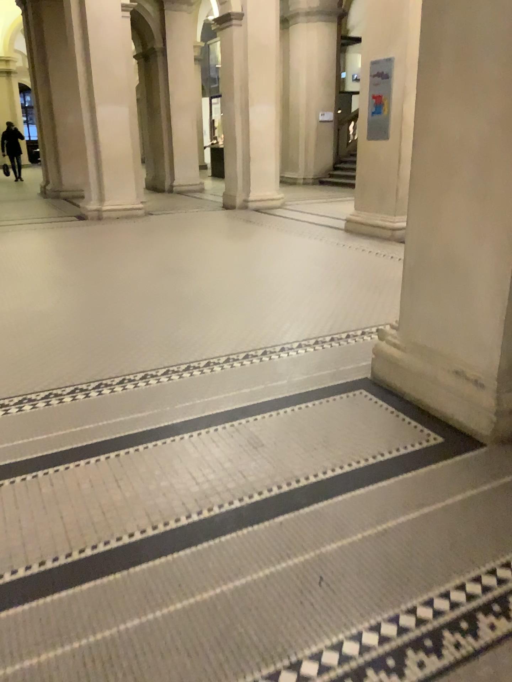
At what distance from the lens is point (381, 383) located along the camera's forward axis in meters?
3.01

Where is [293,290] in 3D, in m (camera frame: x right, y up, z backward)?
(0.32, 0.36, -4.77)

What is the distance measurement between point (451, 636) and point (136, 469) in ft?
4.18

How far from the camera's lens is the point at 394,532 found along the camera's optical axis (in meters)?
1.87

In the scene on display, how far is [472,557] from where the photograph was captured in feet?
5.78

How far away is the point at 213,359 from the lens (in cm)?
337

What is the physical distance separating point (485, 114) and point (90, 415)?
2.14m

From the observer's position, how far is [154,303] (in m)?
4.44

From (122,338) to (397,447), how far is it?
79.7 inches

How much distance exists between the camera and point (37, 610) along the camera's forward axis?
157cm

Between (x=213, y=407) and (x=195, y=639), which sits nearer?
(x=195, y=639)

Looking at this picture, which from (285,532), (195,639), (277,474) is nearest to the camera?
(195,639)

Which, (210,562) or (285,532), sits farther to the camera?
(285,532)

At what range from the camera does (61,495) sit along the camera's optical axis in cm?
208

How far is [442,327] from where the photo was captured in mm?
2623

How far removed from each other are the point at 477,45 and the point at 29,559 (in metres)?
2.43

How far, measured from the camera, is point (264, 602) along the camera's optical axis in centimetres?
159

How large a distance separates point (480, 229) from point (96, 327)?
2596 mm

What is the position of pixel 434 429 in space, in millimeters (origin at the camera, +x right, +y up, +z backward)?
(812, -431, -2561)

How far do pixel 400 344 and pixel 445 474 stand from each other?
0.86m

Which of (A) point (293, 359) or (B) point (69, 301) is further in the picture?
(B) point (69, 301)

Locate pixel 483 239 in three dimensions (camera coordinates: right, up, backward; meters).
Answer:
(0.94, 0.39, -2.33)

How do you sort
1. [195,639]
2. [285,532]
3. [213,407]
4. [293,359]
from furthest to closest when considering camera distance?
[293,359] > [213,407] > [285,532] > [195,639]
